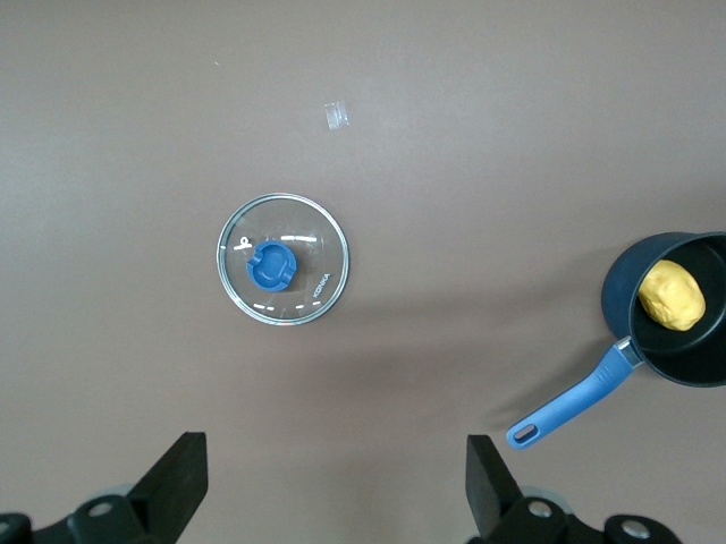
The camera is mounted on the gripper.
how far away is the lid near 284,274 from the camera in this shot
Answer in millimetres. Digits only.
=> 520
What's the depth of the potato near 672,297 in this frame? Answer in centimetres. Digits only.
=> 49.5
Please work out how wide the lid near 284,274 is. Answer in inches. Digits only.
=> 6.8
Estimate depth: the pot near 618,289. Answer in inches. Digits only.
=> 19.7
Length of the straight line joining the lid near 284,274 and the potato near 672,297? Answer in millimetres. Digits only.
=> 446
